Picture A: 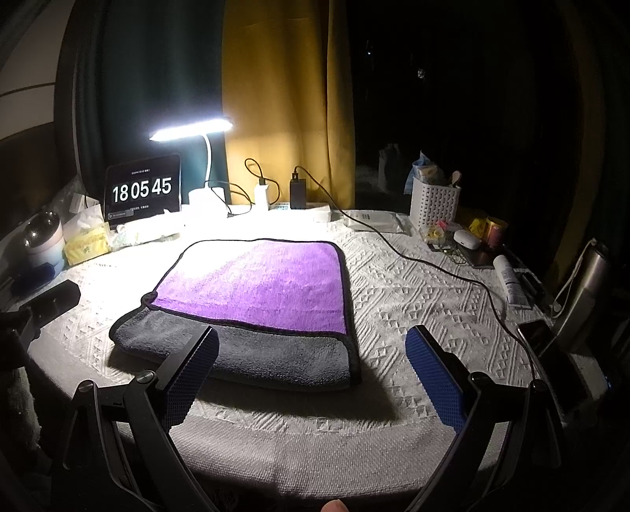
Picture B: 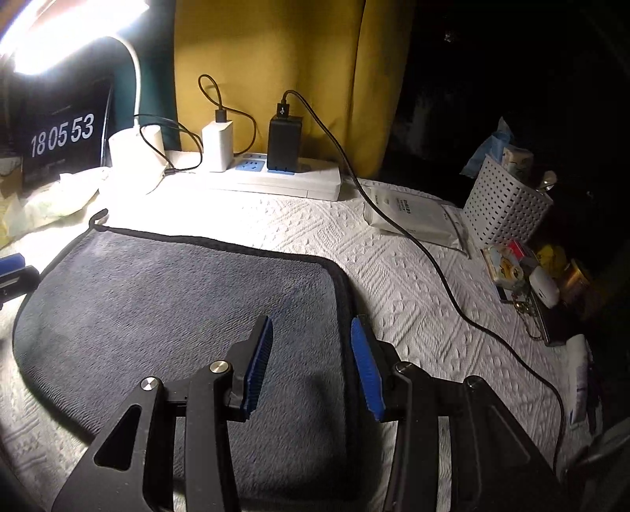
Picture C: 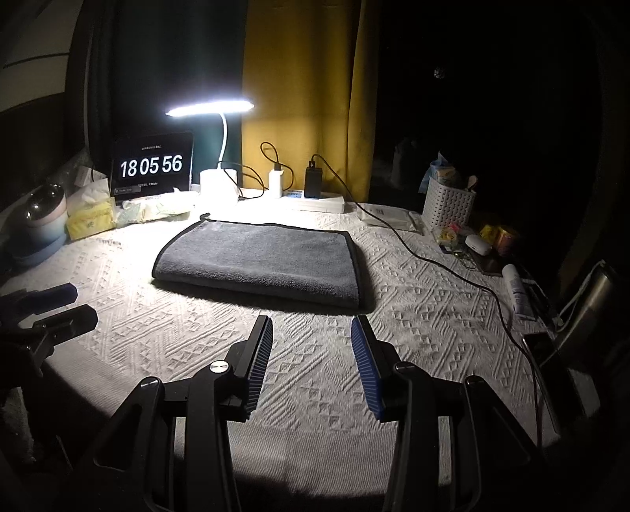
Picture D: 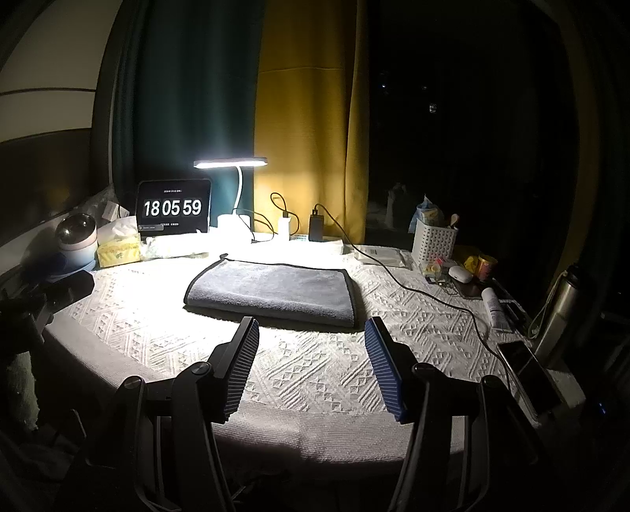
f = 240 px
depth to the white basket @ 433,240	568 millimetres
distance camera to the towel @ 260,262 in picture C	347 millimetres
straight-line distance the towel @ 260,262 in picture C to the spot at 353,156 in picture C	350 millimetres
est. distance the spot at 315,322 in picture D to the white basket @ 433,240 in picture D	391 millimetres
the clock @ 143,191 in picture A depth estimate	521 millimetres
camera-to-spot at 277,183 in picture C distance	516 millimetres
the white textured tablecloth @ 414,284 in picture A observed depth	354 millimetres
